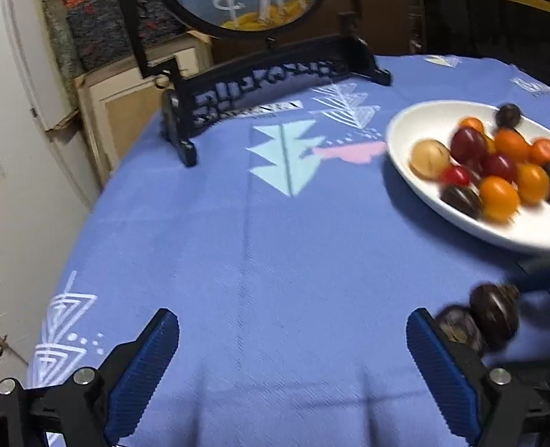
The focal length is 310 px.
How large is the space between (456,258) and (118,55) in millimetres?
1496

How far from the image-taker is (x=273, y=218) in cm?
27.7

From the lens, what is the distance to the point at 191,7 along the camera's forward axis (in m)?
0.333

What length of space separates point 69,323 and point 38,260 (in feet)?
3.333

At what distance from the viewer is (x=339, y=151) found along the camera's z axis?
0.338m

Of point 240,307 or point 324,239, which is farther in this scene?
point 324,239

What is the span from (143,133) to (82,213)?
0.976 m

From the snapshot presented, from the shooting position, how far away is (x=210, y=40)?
3.404ft

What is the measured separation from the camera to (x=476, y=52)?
93.6 centimetres

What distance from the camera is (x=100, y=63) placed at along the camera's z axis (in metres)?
1.144

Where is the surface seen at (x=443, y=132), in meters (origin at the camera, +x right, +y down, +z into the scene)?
(0.200, -0.110, 0.320)

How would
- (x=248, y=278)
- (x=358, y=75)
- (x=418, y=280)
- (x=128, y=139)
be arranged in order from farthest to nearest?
(x=128, y=139)
(x=358, y=75)
(x=248, y=278)
(x=418, y=280)

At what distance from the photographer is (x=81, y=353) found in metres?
0.193

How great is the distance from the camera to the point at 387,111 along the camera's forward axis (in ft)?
1.319

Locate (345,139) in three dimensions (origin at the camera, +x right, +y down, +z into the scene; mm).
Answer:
(84, -101, 357)

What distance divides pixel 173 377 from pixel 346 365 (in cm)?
11.2

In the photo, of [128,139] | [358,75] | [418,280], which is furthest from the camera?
[128,139]

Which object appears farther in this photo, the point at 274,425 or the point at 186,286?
the point at 186,286

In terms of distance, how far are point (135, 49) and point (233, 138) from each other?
18.6cm

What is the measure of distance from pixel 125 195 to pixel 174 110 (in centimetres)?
12.6

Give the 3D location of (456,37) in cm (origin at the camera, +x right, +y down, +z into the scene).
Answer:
(71.5, -75.8, 91.7)

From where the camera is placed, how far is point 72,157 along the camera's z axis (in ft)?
3.837
